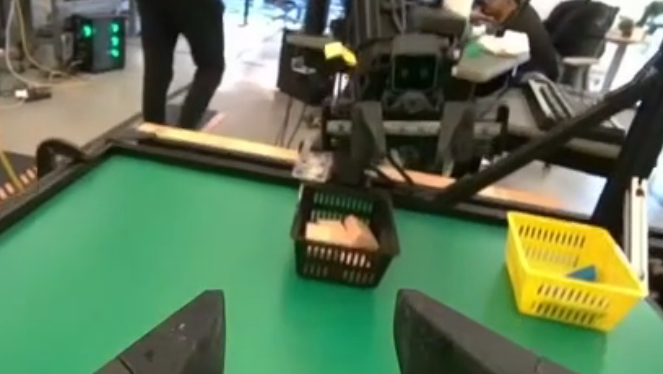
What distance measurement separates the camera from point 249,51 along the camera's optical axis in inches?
210.59

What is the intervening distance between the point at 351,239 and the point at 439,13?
10.33 inches

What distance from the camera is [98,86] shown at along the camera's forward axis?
4.13 metres

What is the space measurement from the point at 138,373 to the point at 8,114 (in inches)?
152.12

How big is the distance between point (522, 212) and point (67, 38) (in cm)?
435.0

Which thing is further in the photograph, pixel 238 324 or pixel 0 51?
pixel 0 51

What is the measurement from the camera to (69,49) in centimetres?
421.8

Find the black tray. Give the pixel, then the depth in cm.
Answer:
(345, 260), 53.7 cm

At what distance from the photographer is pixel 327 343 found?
46.1cm

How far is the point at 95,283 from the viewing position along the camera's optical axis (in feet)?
1.57

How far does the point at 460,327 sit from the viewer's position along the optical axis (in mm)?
88

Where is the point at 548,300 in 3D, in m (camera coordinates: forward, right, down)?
(0.546, 0.214, 0.114)

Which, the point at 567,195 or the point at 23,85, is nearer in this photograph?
the point at 567,195

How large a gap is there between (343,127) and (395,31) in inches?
7.65

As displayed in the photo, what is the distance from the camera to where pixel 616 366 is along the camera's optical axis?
50.5 centimetres

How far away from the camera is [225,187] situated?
732 millimetres

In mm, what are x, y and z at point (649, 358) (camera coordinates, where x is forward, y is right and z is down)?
(525, 299, 164)
